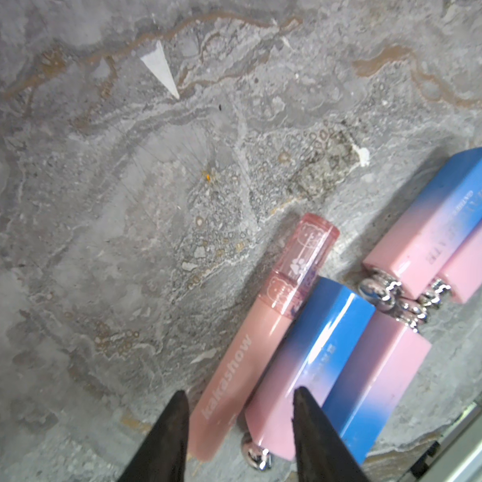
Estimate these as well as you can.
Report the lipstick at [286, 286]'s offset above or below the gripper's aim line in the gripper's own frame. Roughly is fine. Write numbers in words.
up three centimetres

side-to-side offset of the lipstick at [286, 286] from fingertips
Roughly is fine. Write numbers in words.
right two centimetres

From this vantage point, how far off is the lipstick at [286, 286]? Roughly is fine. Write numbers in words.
eleven centimetres

